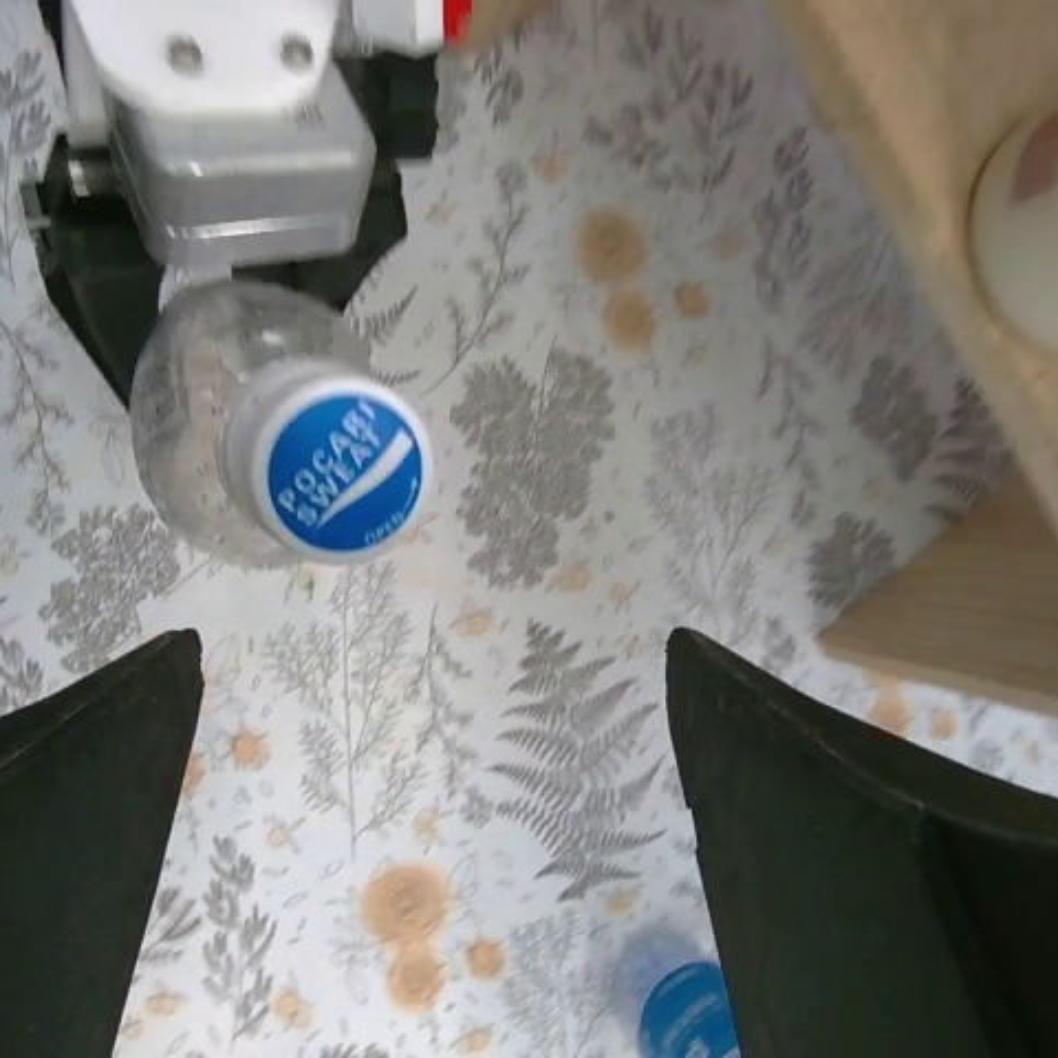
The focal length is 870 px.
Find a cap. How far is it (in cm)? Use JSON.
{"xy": [329, 457], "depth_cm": 12.9}
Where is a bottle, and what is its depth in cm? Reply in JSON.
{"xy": [278, 457], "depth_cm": 12.8}
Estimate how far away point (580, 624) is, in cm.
46.9
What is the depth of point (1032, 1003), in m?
0.061
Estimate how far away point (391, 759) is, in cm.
45.0
